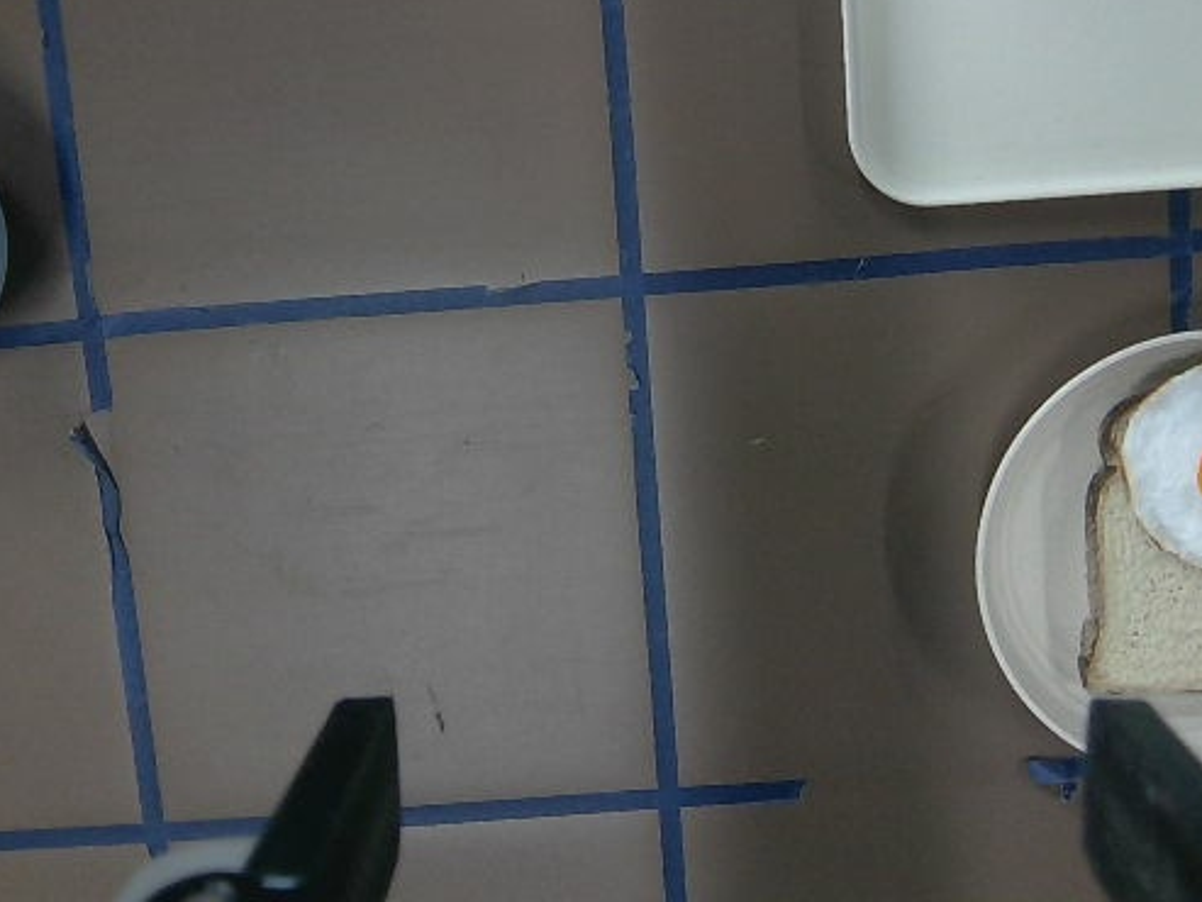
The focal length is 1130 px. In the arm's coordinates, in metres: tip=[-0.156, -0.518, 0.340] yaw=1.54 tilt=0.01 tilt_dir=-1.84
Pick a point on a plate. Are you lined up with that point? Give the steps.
Plate: at (1032, 578)
Going straight down, the gripper lands at: (679, 368)
Offset right in the image ≈ 0.159 m
Offset up in the image ≈ -0.096 m
Image right, in the arm's axes = (cos(yaw), sin(yaw)) = (cos(1.54), sin(1.54)) = (0.031, 1.000)
Image up, in the arm's axes = (-sin(yaw), cos(yaw)) = (-1.000, 0.031)
Move = offset right × image right + offset up × image up = 0.159 × (0.031, 1.000) + (-0.096) × (-1.000, 0.031) = (0.101, 0.156) m
New position = tip + move = (-0.156, -0.518) + (0.101, 0.156) = (-0.055, -0.362) m
Distance to move = √(0.101² + 0.156²) = 0.186 m
Lined up (within 0.02 m)? 0.186 ≥ 0.02, so no
